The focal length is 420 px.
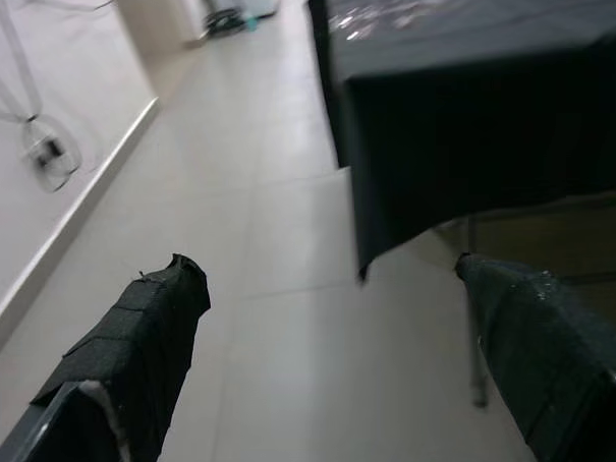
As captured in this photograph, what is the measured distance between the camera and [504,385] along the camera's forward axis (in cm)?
8.6

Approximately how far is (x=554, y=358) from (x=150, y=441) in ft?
0.23

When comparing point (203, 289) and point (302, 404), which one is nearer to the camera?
point (203, 289)

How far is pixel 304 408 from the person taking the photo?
2.833ft

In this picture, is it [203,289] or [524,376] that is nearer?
[524,376]

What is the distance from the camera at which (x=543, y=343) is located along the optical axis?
7.4 centimetres

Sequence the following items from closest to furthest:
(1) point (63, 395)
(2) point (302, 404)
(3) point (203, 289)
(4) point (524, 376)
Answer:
1. (1) point (63, 395)
2. (4) point (524, 376)
3. (3) point (203, 289)
4. (2) point (302, 404)

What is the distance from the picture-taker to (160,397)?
0.08m

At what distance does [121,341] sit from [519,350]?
73 mm

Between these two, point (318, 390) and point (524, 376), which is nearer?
point (524, 376)

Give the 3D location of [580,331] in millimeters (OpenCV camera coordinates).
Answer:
(44, 16, 67)

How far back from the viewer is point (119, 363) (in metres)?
0.07

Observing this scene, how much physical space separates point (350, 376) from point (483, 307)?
0.85 meters

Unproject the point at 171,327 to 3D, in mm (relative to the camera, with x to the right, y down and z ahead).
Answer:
(-27, 19, 83)

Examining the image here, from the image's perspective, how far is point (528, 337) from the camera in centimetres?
7.8

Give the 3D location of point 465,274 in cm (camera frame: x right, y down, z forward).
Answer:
(3.9, 1.1, 10.5)

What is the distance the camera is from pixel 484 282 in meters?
0.09

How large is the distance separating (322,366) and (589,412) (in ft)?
2.95

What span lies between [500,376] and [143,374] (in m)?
0.07

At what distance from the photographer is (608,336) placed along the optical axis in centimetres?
6.5

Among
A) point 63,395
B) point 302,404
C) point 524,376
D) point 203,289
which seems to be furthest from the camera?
point 302,404

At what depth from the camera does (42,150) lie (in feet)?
4.56
